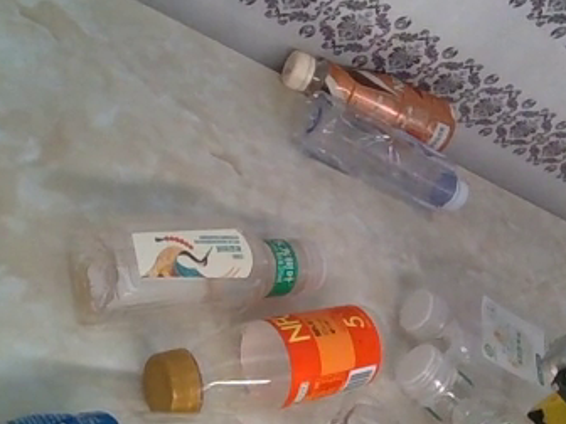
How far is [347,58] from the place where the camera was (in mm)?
605

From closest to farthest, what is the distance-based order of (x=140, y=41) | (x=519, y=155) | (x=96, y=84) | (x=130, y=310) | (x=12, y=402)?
(x=12, y=402) → (x=130, y=310) → (x=96, y=84) → (x=140, y=41) → (x=519, y=155)

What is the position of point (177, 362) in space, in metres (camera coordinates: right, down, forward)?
(-0.058, 0.085, 0.375)

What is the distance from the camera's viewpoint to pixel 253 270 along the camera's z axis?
41.2cm

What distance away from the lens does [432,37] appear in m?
0.58

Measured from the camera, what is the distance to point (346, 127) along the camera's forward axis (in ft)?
1.86

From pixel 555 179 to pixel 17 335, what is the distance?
62.9cm

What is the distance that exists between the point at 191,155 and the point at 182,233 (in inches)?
4.74

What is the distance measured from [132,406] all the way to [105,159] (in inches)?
6.45

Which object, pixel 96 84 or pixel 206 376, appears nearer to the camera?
pixel 206 376

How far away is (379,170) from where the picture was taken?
59.0 cm

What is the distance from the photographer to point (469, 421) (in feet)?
1.67

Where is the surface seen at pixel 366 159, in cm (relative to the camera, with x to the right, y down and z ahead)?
(7.4, -4.6, 58.1)

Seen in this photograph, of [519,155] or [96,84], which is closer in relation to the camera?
[96,84]

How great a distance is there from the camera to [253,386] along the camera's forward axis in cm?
40.0

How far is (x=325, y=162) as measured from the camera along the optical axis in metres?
0.58

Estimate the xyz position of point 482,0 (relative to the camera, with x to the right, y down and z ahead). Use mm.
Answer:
(166, -176, 545)

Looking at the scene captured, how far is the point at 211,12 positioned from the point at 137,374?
307 mm

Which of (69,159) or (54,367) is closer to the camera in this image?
(54,367)

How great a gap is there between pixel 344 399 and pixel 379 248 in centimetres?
15.0

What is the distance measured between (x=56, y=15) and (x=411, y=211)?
0.34m

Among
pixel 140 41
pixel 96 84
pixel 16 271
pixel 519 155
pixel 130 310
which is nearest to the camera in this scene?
pixel 16 271

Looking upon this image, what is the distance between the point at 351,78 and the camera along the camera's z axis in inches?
23.05
